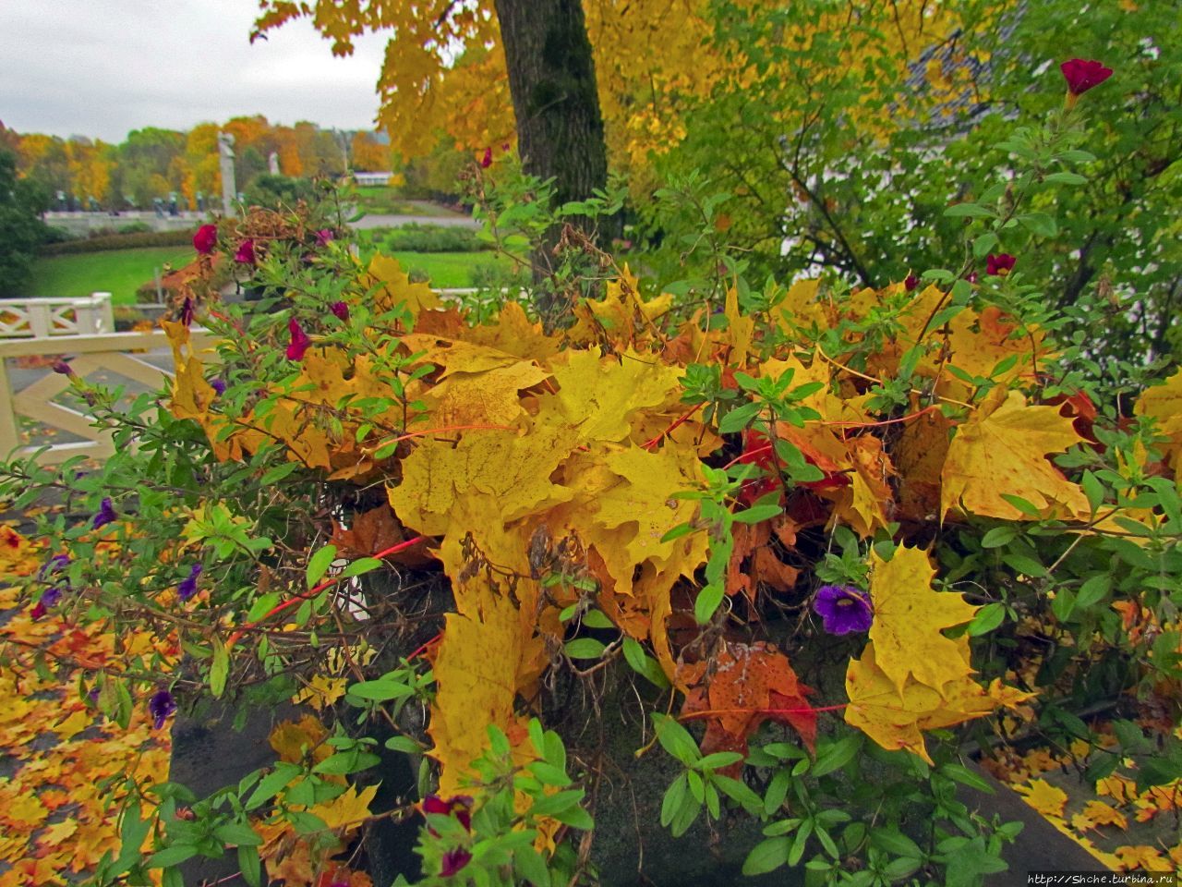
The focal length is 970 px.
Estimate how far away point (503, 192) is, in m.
1.036
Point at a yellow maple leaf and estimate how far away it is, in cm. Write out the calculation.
Pixel: (911, 705)
Edge pixels: (850, 702), (1025, 698)
Size in pixels = √((1025 - 850)² + (702 - 698)²) = 175 px
True size ≈ 14.3 cm
Depth = focal length · true size / size in pixels = 970 · 14.3 / 175 = 79.3 cm
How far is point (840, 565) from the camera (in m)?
0.815
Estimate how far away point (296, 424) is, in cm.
88.3
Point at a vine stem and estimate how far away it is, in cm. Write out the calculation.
Pixel: (311, 592)
Edge pixels: (226, 642), (425, 536)
Size in pixels = √((425 - 226)² + (642 - 536)²) = 225 px
True size ≈ 19.4 cm
Depth = focal length · true size / size in pixels = 970 · 19.4 / 225 = 83.6 cm
